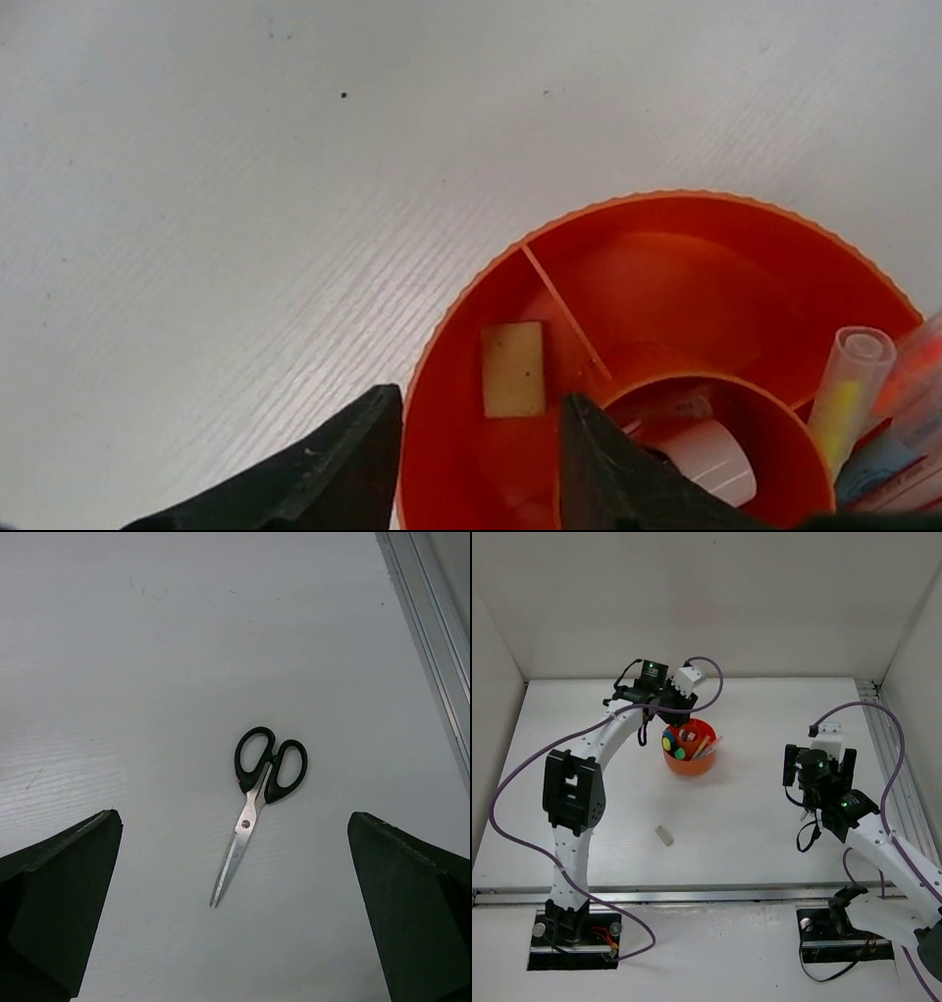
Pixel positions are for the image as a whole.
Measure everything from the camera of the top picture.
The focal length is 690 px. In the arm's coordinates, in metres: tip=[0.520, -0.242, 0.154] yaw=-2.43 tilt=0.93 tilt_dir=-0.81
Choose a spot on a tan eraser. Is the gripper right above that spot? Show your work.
Tan eraser: at (513, 370)
Going straight down, the gripper lands at: (501, 386)
Error right in the picture ≈ 0.005 m
Error up in the picture ≈ 0.005 m
Picture right, in the arm's axes = (cos(yaw), sin(yaw)) = (cos(-2.43), sin(-2.43)) = (-0.757, -0.653)
Picture up, in the arm's axes = (-sin(yaw), cos(yaw)) = (0.653, -0.757)
Move = error right × picture right + error up × picture up = 0.005 × (-0.757, -0.653) + 0.005 × (0.653, -0.757) = (-0.001, -0.007) m
New position = tip + move = (0.520, -0.242) + (-0.001, -0.007) = (0.519, -0.249) m
Distance to move = √((-0.001)² + (-0.007)²) = 0.007 m
Lined up (within 0.02 m)? 0.007 < 0.02, so yes
